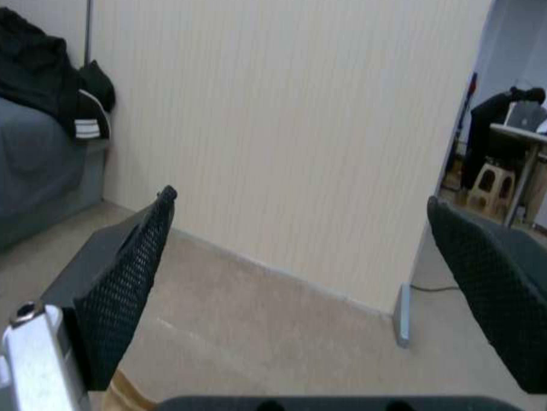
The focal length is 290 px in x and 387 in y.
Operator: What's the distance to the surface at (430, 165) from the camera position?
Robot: roughly 986 millimetres
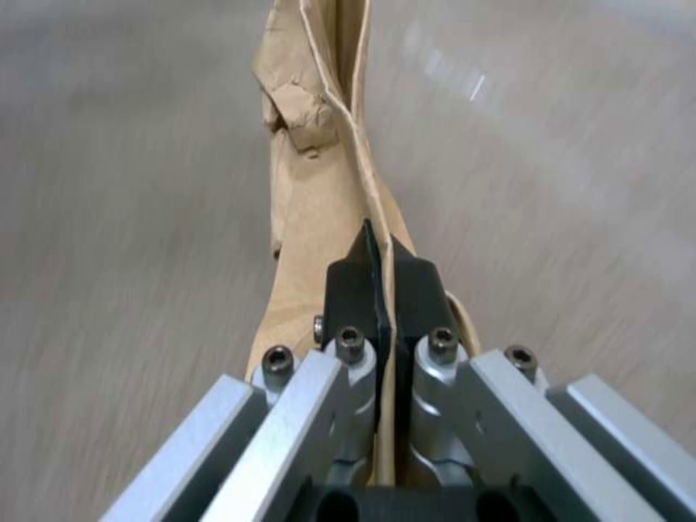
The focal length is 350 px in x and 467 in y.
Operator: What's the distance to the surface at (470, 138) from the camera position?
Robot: roughly 348 millimetres
